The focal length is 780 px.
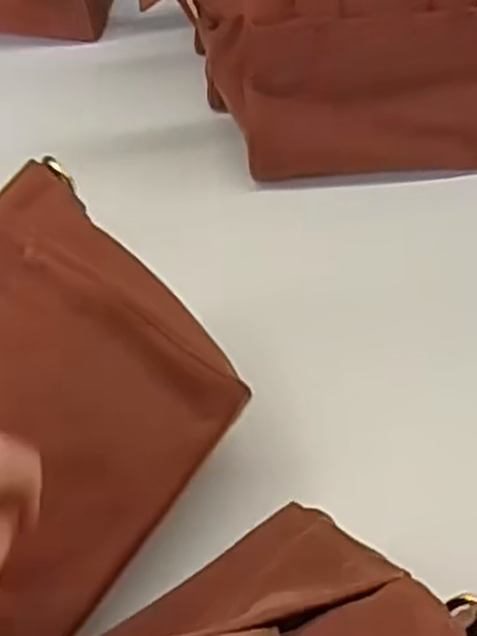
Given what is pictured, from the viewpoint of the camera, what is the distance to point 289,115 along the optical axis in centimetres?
64.2

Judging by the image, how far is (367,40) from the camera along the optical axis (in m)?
0.609

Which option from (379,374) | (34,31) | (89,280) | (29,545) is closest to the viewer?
(29,545)

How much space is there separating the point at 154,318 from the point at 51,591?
14.7cm

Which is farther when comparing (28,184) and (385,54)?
(385,54)

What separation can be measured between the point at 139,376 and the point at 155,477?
0.053 meters

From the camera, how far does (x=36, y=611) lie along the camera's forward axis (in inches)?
14.86

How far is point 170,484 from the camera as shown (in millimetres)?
405

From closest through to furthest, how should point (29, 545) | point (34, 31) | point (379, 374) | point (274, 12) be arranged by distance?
1. point (29, 545)
2. point (379, 374)
3. point (274, 12)
4. point (34, 31)

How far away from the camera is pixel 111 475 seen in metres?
0.399

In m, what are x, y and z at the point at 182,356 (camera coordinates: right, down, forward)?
(-0.030, 0.021, 0.424)

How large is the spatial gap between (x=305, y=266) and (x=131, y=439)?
0.759 ft

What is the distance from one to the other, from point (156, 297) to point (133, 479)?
0.102 metres

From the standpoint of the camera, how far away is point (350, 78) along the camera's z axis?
622mm

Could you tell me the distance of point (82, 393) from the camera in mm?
407

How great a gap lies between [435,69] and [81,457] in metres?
0.418

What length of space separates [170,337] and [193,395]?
0.035 metres

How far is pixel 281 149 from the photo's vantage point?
654mm

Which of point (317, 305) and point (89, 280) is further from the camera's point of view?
point (317, 305)

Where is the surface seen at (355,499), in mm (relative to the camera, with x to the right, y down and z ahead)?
(76, 119, 507)

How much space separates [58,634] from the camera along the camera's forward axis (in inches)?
14.89

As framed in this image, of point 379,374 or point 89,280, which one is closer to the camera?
point 89,280

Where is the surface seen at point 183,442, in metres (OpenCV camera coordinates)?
(-0.028, 0.065, 0.410)
